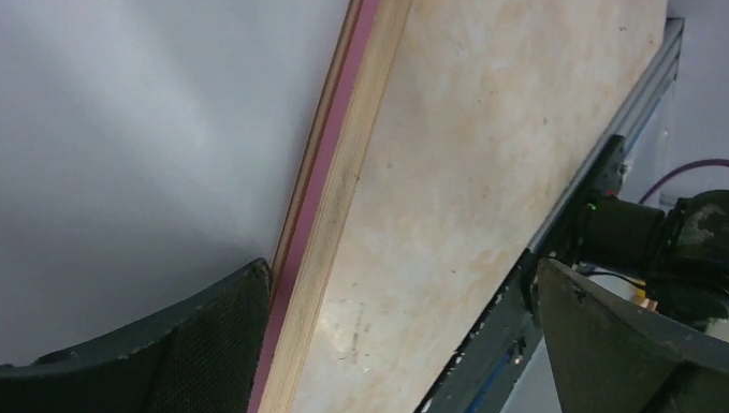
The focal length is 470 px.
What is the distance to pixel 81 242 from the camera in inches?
4.80

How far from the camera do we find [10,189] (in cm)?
10.9

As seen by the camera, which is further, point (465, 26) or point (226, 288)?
point (465, 26)

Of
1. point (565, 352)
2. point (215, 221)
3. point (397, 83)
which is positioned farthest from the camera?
point (397, 83)

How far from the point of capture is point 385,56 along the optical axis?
0.584 feet

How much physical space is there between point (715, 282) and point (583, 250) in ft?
0.322

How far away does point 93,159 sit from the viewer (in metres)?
0.119

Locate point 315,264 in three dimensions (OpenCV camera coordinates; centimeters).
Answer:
(-1.8, 2.2, 17.5)

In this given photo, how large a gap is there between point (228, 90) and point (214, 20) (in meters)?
0.019

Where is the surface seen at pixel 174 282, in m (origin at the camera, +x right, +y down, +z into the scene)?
(-0.056, 0.023, 0.143)

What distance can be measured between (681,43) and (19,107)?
650 mm

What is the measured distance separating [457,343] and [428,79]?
0.575 feet

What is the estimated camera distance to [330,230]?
17.7 centimetres

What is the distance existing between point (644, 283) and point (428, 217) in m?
0.233

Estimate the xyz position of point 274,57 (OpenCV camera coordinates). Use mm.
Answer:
(-28, -46, 147)

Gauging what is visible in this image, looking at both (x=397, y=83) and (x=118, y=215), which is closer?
(x=118, y=215)

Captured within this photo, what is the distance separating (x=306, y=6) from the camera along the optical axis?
150 mm

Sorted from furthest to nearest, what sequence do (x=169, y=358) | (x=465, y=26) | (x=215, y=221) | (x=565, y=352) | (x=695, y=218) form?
1. (x=695, y=218)
2. (x=465, y=26)
3. (x=215, y=221)
4. (x=565, y=352)
5. (x=169, y=358)

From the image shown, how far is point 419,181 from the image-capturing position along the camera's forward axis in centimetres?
21.9

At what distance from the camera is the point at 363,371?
0.748 feet

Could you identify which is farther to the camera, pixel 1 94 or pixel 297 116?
pixel 297 116

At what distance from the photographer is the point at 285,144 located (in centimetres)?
15.8

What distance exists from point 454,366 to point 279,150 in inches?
8.16
